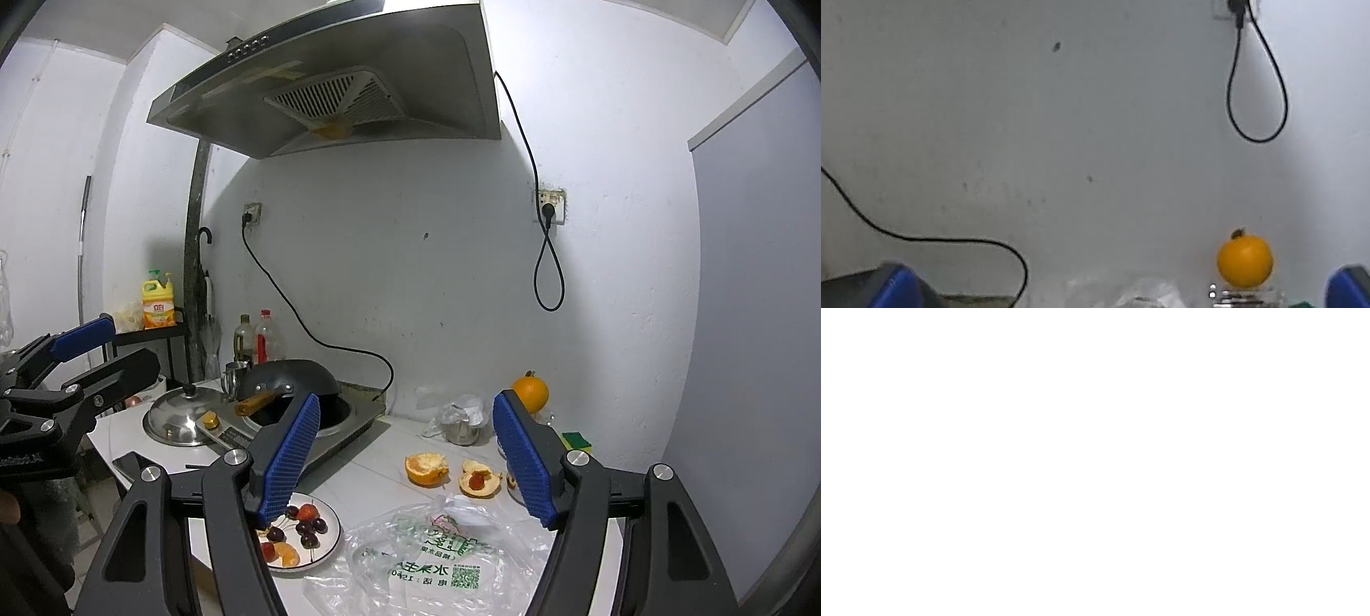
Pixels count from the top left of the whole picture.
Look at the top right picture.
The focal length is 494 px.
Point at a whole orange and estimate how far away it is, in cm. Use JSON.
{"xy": [1244, 258], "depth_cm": 76.3}
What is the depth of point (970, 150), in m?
0.861
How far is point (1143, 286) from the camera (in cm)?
83.3
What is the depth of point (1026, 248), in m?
0.877
